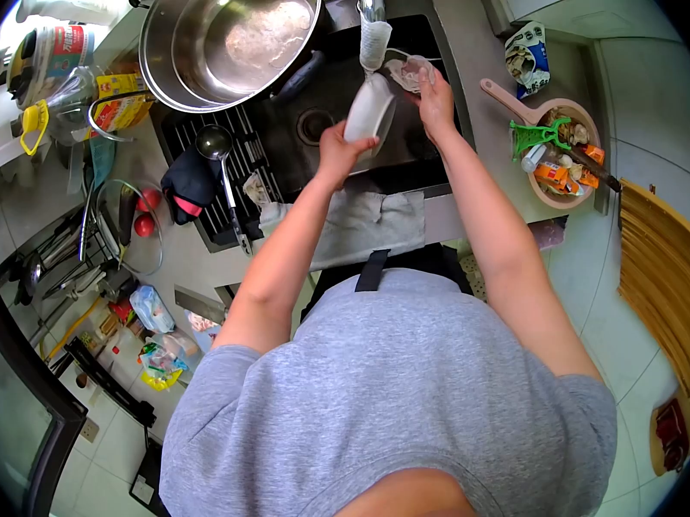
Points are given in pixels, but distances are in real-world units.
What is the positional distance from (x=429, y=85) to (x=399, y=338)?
36.9 centimetres

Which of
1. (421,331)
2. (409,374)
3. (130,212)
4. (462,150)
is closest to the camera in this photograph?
(409,374)

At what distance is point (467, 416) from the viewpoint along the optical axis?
16.3cm

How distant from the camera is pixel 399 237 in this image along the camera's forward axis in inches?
21.89

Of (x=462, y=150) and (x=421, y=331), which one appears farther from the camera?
(x=462, y=150)

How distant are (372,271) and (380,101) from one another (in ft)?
0.964

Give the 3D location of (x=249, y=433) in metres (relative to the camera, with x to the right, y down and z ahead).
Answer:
(-0.065, 0.122, 0.146)

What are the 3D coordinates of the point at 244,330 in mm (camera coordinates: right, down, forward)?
(-117, 85, 285)

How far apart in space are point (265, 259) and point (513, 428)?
1.164 feet

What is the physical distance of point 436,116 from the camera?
1.104 feet

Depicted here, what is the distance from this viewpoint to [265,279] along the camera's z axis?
35.7cm

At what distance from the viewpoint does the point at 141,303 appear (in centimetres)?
67.6

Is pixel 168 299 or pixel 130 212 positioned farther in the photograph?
pixel 168 299

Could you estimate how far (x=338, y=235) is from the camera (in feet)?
1.846

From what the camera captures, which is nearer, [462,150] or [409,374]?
[409,374]

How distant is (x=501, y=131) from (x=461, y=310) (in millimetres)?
418

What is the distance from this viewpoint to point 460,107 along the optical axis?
15.93 inches

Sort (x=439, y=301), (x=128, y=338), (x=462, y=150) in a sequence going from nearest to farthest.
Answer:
(x=439, y=301), (x=462, y=150), (x=128, y=338)

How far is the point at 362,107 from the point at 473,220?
0.253 meters

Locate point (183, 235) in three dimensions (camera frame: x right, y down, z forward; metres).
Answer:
(-0.434, -0.061, 0.617)

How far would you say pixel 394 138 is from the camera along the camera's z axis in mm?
757

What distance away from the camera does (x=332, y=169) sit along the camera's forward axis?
397 mm

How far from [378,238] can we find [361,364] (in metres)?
0.385
